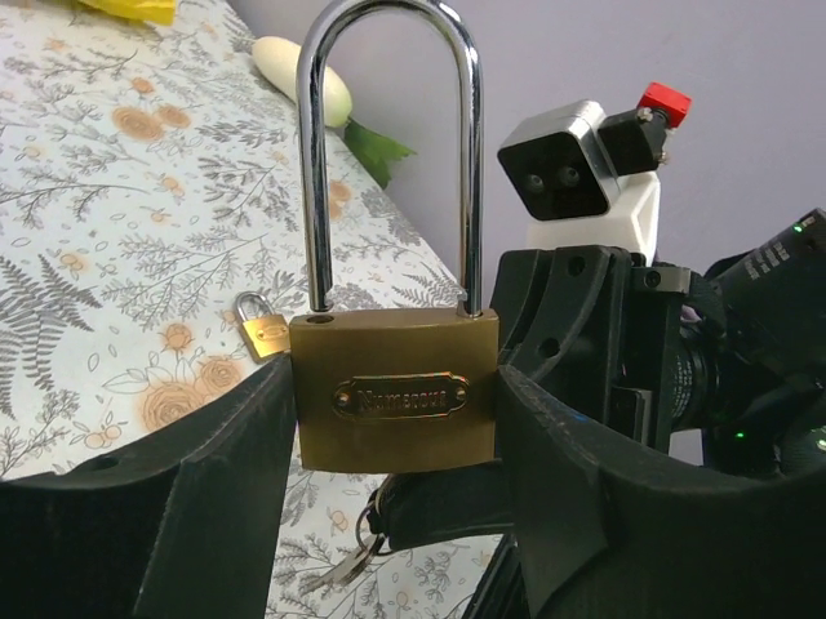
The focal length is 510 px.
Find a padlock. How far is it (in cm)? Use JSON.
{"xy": [394, 383], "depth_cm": 13.6}
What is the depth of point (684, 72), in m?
0.460
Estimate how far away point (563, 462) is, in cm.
9.0
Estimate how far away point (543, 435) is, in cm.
10.2
